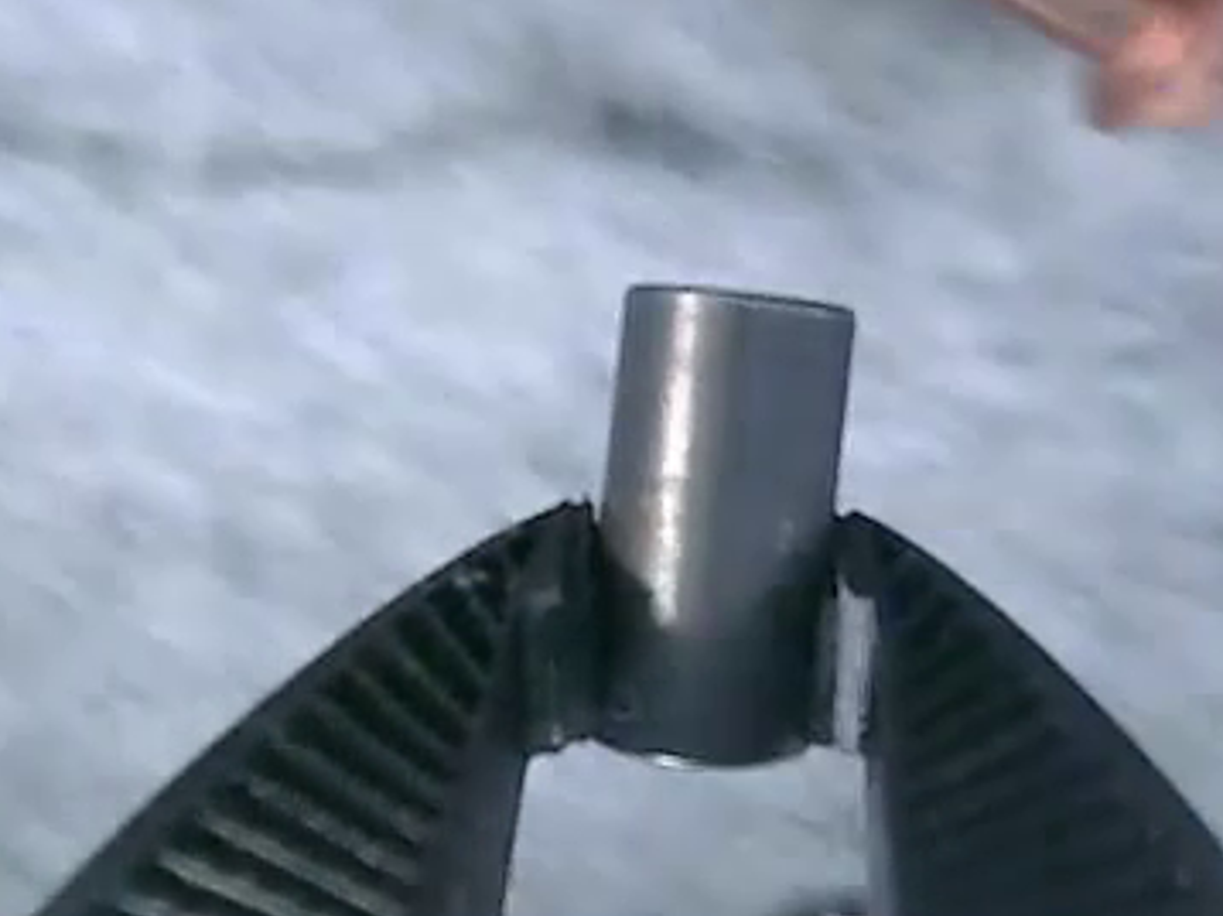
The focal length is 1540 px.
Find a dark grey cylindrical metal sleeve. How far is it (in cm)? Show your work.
Position in the image: (729, 394)
Edge pixels: (697, 764), (737, 294)
Apparent size = √((737 − 697)² + (764 − 294)²) = 472 px
Real size ≈ 3.6 cm
Depth = focal length × real size ÷ apparent size = 1540 × 3.6 ÷ 472 = 11.7 cm
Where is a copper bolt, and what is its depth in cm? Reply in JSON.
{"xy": [1170, 29], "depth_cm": 14.0}
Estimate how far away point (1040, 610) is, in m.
0.201
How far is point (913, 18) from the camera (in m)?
0.153
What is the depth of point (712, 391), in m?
0.117
